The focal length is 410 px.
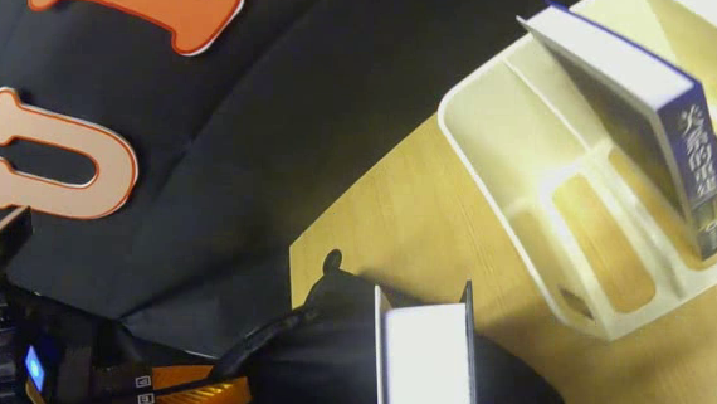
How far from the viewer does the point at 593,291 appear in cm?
34.9

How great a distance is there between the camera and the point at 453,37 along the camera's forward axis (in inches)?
21.30

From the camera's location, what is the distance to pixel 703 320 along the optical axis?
0.251 metres

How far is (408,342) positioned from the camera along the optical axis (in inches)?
5.00

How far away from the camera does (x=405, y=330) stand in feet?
0.426

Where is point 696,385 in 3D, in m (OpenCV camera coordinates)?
(0.299, 0.171, 0.227)

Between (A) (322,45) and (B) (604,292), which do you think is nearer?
(B) (604,292)

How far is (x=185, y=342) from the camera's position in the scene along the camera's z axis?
94.3 cm

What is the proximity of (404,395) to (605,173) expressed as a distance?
15.54 inches

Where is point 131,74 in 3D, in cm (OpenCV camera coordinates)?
(-30.1, -20.4, 44.8)

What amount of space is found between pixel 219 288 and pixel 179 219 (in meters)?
0.281

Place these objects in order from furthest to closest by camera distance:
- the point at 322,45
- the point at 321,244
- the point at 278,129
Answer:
the point at 321,244 > the point at 278,129 > the point at 322,45

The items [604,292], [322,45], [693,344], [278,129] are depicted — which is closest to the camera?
[693,344]

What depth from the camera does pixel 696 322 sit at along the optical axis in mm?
257

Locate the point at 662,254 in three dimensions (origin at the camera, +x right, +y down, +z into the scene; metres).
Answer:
(0.297, 0.045, 0.312)

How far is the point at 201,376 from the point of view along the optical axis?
10.29 inches

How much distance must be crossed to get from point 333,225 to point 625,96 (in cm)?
64.2

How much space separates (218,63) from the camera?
484 millimetres

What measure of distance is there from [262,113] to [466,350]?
0.535m

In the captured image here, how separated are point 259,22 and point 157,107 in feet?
0.626

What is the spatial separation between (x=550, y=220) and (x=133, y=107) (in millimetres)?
562

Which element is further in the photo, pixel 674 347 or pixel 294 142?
pixel 294 142

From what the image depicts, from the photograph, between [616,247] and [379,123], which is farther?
[379,123]
